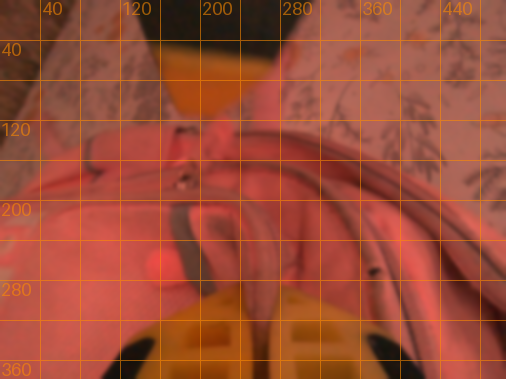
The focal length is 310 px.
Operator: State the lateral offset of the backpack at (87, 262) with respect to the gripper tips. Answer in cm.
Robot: Best guess: 7.1 centimeters left.
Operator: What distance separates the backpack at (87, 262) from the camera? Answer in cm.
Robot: 12.6 centimeters or so.
